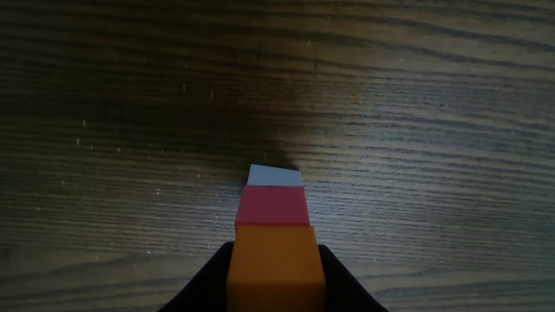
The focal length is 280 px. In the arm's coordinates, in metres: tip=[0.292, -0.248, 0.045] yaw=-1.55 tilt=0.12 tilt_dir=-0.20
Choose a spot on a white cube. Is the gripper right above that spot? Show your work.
White cube: pixel (275, 176)
Where the gripper would land: (272, 188)
Gap right in the picture ≈ 0.001 m
Gap up in the picture ≈ 0.011 m
Picture right, in the arm's axes = (cos(yaw), sin(yaw)) = (cos(-1.55), sin(-1.55)) = (0.021, -1.000)
Picture up, in the arm's axes = (-sin(yaw), cos(yaw)) = (1.000, 0.021)
Move = gap right * picture right + gap up * picture up = 0.001 * (0.021, -1.000) + 0.011 * (1.000, 0.021) = (0.011, -0.001) m
Target = tip + move = (0.292, -0.248) + (0.011, -0.001) = (0.303, -0.249) m
Distance to move = sqrt(0.011^2 + (-0.001)^2) = 0.011 m
Lined up (within 0.02 m)? 0.011 < 0.02, so yes
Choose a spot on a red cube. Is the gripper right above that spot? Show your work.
Red cube: pixel (272, 206)
Where the gripper would land: (272, 188)
Gap right in the picture ≈ -0.001 m
Gap up in the picture ≈ 0.012 m (measured in the arm's xy plane; from this camera angle, the point appears below the landing spot)
Picture right, in the arm's axes = (cos(yaw), sin(yaw)) = (cos(-1.55), sin(-1.55)) = (0.021, -1.000)
Picture up, in the arm's axes = (-sin(yaw), cos(yaw)) = (1.000, 0.021)
Move = gap right * picture right + gap up * picture up = -0.001 * (0.021, -1.000) + 0.012 * (1.000, 0.021) = (0.012, 0.001) m
Target = tip + move = (0.292, -0.248) + (0.012, 0.001) = (0.304, -0.247) m
Distance to move = sqrt(0.012^2 + 0.001^2) = 0.012 m
Lined up (within 0.02 m)? 0.012 < 0.02, so yes
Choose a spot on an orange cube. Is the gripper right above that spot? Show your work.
Orange cube: pixel (275, 265)
Where the gripper would land: (272, 188)
Gap right in the picture ≈ 0.000 m
Gap up in the picture ≈ 0.011 m (measured in the arm's xy plane; from this camera angle, the point appears below the landing spot)
Picture right, in the arm's axes = (cos(yaw), sin(yaw)) = (cos(-1.55), sin(-1.55)) = (0.021, -1.000)
Picture up, in the arm's axes = (-sin(yaw), cos(yaw)) = (1.000, 0.021)
Move = gap right * picture right + gap up * picture up = 0.000 * (0.021, -1.000) + 0.011 * (1.000, 0.021) = (0.011, 0.000) m
Target = tip + move = (0.292, -0.248) + (0.011, 0.000) = (0.303, -0.248) m
Distance to move = sqrt(0.011^2 + 0.000^2) = 0.011 m
Lined up (within 0.02 m)? 0.011 < 0.02, so yes
